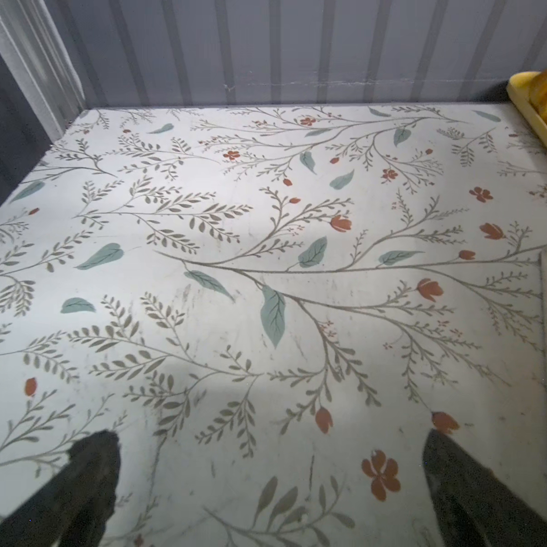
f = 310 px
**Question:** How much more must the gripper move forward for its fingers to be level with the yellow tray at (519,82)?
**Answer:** Roughly 30.7 centimetres

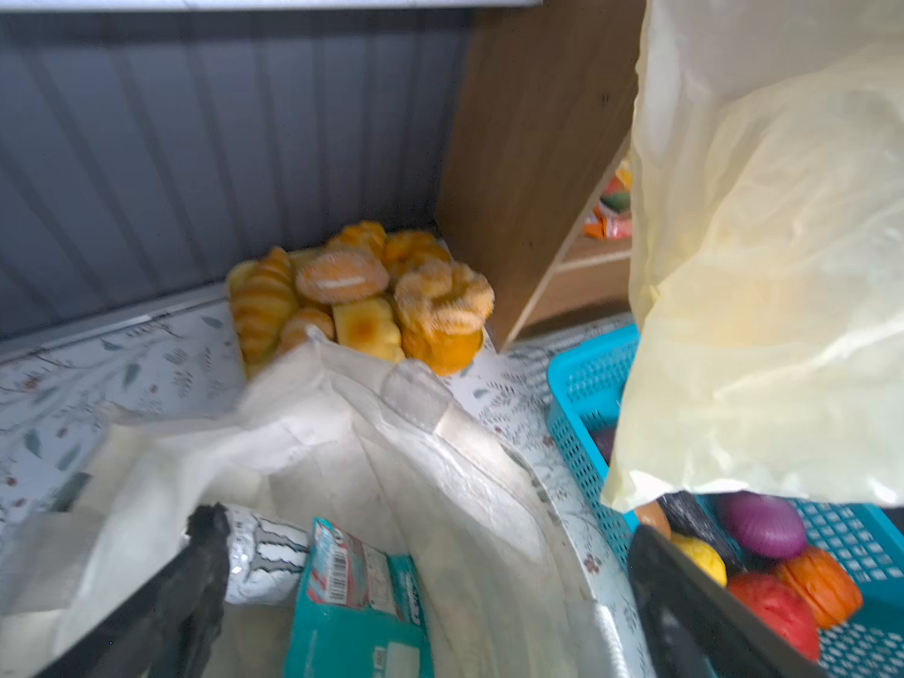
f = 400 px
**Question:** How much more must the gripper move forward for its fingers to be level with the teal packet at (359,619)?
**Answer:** Roughly 12.3 centimetres

